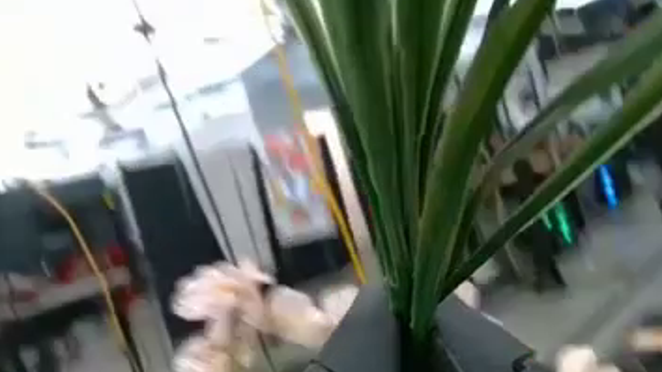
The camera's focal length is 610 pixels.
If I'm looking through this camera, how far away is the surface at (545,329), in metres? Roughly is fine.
3.33
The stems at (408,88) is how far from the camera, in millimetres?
90
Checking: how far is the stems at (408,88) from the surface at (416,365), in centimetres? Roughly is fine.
4
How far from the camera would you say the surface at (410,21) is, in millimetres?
87
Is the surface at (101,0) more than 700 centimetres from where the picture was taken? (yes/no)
no
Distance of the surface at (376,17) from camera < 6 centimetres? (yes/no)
no
